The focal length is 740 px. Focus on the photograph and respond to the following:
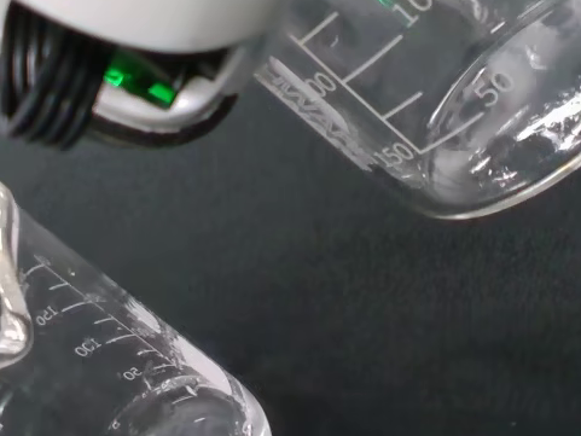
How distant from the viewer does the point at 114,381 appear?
0.212 m

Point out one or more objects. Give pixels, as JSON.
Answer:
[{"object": "standing beaker", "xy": [62, 378]}, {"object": "held beaker", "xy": [483, 88]}]

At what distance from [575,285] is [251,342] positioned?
0.316 ft

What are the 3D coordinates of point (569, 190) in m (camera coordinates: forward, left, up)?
(0.200, -0.074, 0.007)

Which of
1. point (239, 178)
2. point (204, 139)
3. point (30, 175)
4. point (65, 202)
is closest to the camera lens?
point (239, 178)

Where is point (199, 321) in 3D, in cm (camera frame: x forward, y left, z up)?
(25.0, 3.1, -3.5)

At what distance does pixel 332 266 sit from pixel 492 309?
5.7 centimetres

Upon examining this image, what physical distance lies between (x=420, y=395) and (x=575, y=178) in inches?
2.85

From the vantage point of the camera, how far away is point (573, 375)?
0.166 m

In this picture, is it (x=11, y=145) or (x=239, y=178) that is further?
(x=11, y=145)

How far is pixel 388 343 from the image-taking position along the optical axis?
0.200m

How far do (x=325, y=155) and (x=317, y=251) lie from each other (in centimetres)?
4.7

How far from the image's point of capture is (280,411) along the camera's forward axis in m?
0.205

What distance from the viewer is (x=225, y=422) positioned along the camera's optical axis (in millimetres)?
193

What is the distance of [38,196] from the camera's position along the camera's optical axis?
391 mm

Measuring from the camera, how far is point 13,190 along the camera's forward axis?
415 millimetres

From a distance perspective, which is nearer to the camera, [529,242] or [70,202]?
[529,242]

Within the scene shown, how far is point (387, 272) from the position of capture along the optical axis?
8.53 inches
